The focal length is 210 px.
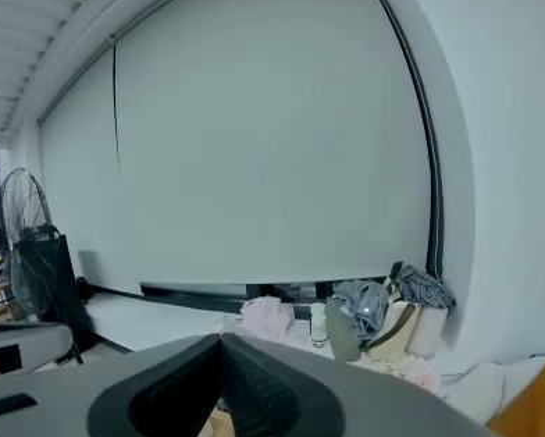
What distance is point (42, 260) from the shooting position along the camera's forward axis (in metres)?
0.609

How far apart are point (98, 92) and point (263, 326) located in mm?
1856

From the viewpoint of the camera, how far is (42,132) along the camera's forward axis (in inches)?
53.57

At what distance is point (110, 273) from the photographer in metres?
1.228

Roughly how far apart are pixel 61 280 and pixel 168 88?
147.8 centimetres

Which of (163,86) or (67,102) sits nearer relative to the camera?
(163,86)

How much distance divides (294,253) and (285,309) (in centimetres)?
30.9

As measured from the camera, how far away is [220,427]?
381 mm

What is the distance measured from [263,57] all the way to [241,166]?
0.497 meters

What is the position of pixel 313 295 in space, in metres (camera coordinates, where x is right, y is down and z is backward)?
(0.239, 0.426, -1.143)

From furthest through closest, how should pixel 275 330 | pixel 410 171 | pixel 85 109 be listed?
pixel 85 109 → pixel 275 330 → pixel 410 171

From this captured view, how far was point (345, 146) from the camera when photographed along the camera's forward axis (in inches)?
31.83

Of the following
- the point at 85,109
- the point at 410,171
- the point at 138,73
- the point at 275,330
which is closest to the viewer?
the point at 410,171

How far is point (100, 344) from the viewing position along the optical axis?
1.150m

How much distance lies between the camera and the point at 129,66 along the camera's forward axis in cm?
98.4

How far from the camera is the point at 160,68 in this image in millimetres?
937

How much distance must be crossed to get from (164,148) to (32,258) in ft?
2.858

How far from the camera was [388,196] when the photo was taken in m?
0.797

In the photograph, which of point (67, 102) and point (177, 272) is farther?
point (67, 102)

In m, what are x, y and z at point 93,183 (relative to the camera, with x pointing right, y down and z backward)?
(-1.261, -0.292, -1.170)

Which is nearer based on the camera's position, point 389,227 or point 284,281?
point 389,227

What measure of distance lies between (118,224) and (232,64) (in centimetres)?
115.2

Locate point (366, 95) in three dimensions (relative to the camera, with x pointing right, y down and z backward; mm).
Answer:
(376, -475, -765)
